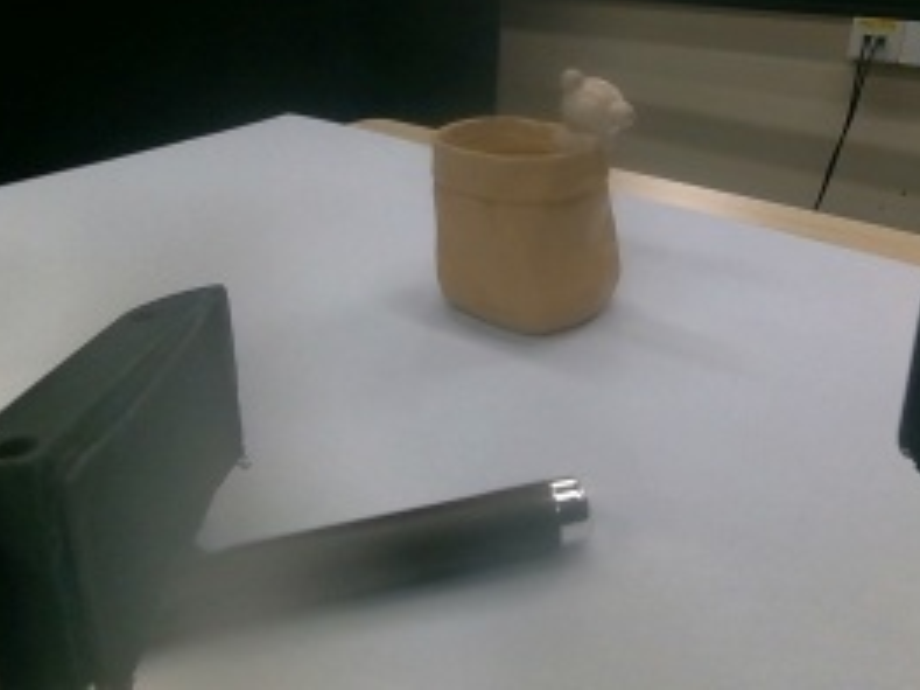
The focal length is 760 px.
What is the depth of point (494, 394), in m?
0.29
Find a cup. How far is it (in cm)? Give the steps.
Location: (529, 218)
Endpoints: (434, 193), (612, 208)
Size in the image = √((612 - 434)² + (208 - 193)²) = 179 px
Physical size ≈ 7.6 cm
Depth = focal length · physical size / size in the image = 760 · 7.6 / 179 = 32.3 cm
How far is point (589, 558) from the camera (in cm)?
21.3
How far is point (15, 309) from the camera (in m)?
0.35
